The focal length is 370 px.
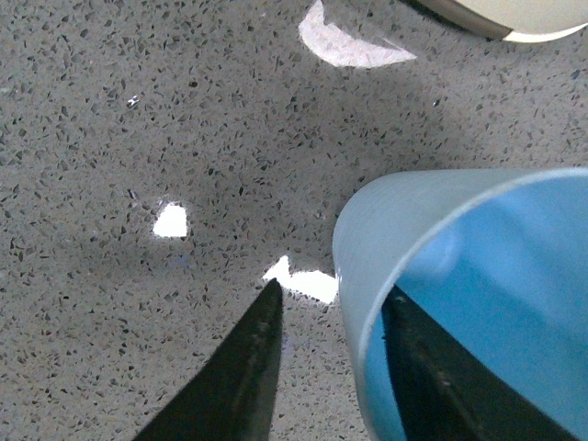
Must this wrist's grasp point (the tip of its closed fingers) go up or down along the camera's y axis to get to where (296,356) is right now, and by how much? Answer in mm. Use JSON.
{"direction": "down", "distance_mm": 38}

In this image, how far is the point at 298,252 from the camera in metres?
0.150

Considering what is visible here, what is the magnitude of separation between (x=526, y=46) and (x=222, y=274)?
15.7cm

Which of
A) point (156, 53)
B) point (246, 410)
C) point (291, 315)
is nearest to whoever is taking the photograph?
point (246, 410)

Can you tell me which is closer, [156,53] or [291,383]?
[156,53]

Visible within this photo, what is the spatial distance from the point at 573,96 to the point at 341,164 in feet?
0.361

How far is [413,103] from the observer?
147mm

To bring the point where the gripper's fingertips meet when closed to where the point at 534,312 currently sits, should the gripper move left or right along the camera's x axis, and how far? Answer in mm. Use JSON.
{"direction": "right", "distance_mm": 65}

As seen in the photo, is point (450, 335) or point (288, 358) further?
point (288, 358)

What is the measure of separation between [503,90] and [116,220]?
165 millimetres

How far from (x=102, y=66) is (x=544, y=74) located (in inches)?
6.94

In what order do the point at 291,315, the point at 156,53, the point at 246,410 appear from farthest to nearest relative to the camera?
the point at 291,315 > the point at 156,53 > the point at 246,410

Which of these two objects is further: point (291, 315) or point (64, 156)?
point (291, 315)

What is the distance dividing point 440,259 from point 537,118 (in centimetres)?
7.5

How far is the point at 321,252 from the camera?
0.152 meters

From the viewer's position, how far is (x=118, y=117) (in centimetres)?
12.9

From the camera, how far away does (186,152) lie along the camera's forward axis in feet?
0.444

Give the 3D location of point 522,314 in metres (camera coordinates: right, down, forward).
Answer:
(0.073, 0.028, 0.116)

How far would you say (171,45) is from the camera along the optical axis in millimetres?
128

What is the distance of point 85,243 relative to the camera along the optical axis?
0.135 metres

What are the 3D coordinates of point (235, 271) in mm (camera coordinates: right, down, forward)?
(-23, 18, 147)

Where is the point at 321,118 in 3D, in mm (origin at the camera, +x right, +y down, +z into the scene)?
(11, -42, 142)

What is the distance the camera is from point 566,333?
0.337ft

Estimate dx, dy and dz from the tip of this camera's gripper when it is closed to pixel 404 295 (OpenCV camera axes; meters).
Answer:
(0.017, -0.001, -0.012)

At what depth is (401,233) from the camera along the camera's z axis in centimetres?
7.8

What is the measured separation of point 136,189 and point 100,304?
47 mm

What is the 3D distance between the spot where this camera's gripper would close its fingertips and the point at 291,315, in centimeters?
5.7
